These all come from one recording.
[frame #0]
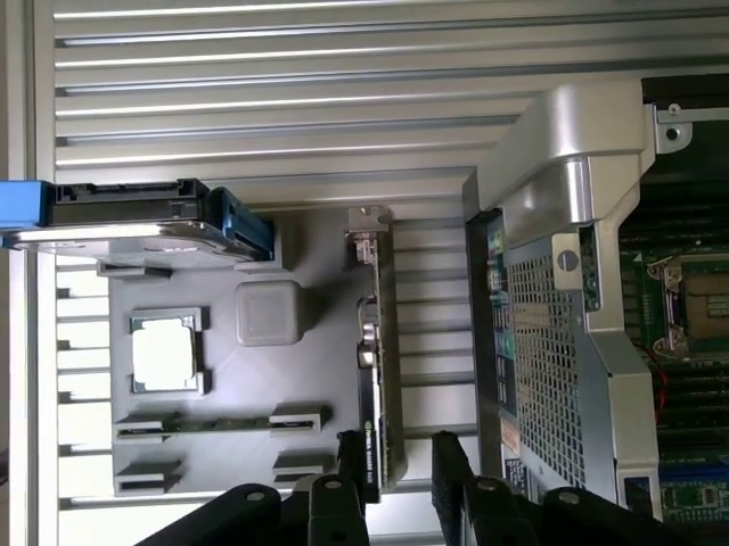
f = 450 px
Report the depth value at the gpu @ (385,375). 10.8 inches.
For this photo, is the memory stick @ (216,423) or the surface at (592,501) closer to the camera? The surface at (592,501).
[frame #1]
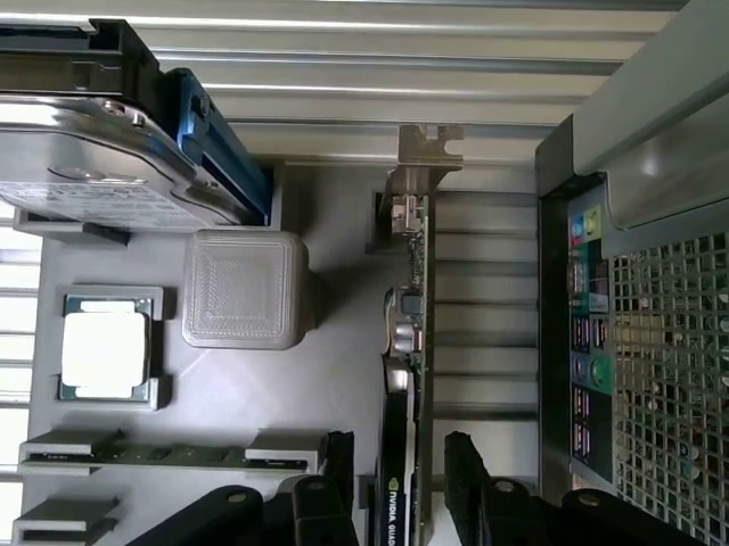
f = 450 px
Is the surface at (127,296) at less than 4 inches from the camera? Nope.
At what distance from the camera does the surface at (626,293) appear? 7.3 inches.
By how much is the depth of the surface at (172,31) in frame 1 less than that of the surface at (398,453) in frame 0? 2.2 inches.
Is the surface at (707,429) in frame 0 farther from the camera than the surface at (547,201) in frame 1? Yep.
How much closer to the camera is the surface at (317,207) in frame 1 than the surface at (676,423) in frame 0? 2.6 inches.
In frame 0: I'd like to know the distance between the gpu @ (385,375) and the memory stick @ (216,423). 5.5 inches.
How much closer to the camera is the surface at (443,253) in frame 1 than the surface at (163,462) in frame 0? 3.1 inches.
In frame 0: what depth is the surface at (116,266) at 11.8 inches.
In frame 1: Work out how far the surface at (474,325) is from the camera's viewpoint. 9.9 inches.
